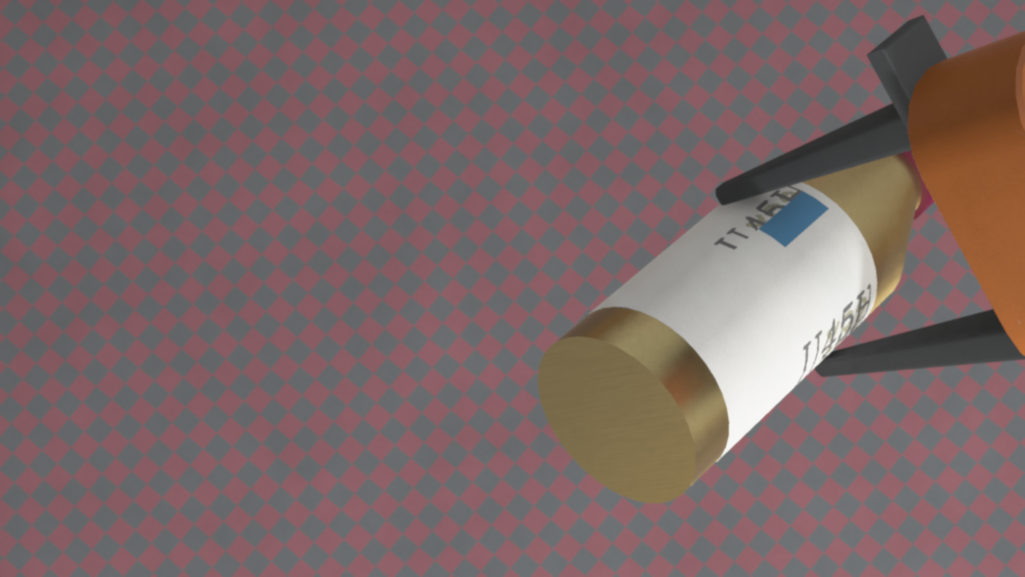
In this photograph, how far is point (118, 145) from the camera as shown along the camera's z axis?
3.056ft

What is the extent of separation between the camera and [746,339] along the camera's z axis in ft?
1.801

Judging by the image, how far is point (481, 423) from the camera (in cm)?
90.9

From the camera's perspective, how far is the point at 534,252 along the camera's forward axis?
3.018ft

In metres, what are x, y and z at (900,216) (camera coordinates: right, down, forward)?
(0.109, -0.020, 0.597)

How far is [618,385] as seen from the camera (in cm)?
54.2

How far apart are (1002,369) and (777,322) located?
37.9cm

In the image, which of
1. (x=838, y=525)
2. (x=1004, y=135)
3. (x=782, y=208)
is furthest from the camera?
(x=838, y=525)

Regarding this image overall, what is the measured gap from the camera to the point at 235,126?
931mm

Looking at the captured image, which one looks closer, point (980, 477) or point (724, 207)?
point (724, 207)

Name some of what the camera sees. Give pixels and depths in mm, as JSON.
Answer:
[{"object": "bottle", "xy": [726, 325], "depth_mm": 547}]

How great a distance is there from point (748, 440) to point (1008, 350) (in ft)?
1.216

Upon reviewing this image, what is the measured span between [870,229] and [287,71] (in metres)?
0.410

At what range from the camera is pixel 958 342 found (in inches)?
21.66

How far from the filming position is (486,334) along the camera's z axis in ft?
3.002

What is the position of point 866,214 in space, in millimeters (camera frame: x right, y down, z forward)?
(98, -20, 585)

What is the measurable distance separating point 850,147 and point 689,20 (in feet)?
1.321

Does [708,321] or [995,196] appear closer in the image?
[995,196]
